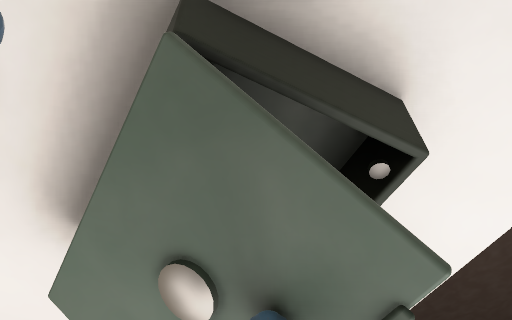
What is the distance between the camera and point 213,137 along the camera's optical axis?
0.176 m

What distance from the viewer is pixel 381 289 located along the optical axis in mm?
162

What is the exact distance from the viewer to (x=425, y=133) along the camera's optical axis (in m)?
0.273

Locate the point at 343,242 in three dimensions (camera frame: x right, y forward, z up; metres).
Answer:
(0.031, 0.163, -0.029)

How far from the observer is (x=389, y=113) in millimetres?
230

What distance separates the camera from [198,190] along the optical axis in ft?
0.616

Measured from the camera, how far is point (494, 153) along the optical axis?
0.929ft

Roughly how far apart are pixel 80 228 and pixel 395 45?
184mm

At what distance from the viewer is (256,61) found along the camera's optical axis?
0.195m

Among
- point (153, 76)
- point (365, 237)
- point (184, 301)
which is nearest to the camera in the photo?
point (365, 237)

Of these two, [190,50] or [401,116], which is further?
[401,116]

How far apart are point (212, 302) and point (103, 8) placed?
5.73 inches

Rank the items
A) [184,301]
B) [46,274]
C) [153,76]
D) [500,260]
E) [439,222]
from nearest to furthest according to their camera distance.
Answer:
[153,76] < [184,301] < [439,222] < [46,274] < [500,260]

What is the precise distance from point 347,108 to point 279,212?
6.4cm

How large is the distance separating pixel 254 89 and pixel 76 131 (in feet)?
0.346

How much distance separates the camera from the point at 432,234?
0.326 meters

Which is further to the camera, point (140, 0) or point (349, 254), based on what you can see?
point (140, 0)

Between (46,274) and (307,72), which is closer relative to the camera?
(307,72)

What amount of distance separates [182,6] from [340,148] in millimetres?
122

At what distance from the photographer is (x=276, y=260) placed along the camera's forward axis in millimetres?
180

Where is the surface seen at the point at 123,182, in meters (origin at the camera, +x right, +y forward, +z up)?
(-0.059, 0.207, -0.010)

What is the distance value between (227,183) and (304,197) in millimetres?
32

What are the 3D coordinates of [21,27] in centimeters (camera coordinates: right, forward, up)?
(-11.4, 22.8, 6.5)
